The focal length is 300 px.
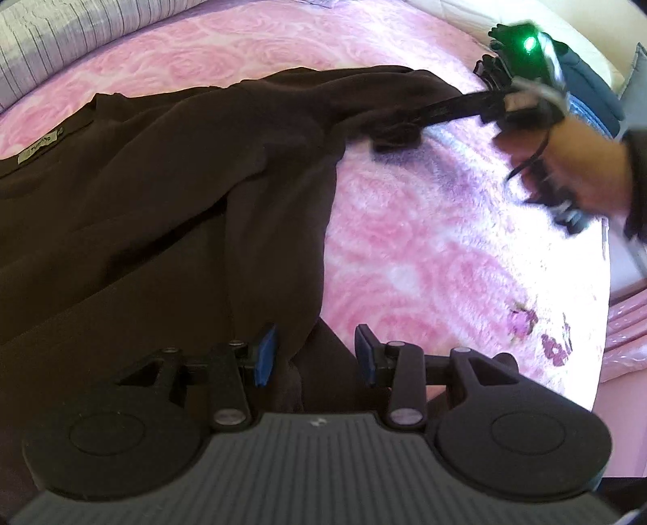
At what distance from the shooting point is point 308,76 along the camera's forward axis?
293 mm

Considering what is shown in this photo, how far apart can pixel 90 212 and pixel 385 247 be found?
0.227 metres

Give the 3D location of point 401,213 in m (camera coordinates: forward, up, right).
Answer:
(0.251, 0.042, 0.071)

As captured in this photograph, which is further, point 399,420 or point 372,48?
point 372,48

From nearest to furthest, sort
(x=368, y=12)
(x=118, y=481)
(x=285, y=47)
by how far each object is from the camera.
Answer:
(x=118, y=481)
(x=285, y=47)
(x=368, y=12)

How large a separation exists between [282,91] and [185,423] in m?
0.263

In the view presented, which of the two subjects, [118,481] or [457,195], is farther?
[457,195]

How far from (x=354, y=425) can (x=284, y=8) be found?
0.656 metres

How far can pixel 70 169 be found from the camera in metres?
0.191

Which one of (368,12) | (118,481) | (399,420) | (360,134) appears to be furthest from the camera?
(368,12)

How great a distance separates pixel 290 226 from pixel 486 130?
0.354 meters

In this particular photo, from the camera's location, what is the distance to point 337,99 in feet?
0.829

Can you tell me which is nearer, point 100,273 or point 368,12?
point 100,273

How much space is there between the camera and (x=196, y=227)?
0.639 feet

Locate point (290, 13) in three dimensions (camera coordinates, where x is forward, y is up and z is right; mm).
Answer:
(424, 466, -53)

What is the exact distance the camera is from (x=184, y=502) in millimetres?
34

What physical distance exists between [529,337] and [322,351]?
19.9 centimetres

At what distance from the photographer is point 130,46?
0.299 m

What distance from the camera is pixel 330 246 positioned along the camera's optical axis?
22.0cm

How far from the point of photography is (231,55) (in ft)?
1.052

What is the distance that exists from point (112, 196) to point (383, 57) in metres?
0.441

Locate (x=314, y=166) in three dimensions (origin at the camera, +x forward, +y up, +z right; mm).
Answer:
(237, 77, -3)

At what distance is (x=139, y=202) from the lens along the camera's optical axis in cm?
18.5
